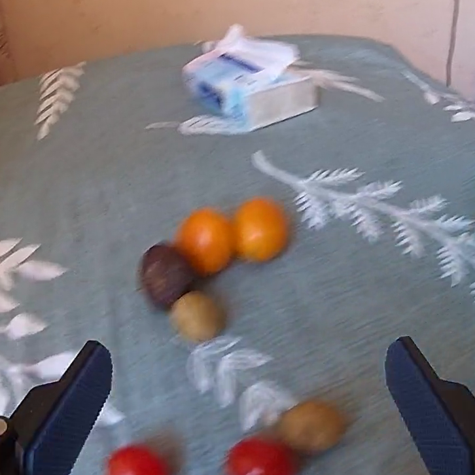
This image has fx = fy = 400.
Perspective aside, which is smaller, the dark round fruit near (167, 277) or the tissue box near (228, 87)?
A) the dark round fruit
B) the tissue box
A)
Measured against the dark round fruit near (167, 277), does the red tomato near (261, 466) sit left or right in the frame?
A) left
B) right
B)
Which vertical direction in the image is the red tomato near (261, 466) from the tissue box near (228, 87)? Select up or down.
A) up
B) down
B)
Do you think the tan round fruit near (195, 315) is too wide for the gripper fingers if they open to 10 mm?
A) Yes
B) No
A)
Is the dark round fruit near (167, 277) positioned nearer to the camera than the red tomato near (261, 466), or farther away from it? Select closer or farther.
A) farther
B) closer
A)
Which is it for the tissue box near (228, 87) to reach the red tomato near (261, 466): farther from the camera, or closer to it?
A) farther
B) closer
B)
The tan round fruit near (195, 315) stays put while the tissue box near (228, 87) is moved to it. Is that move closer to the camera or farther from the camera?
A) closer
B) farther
A)
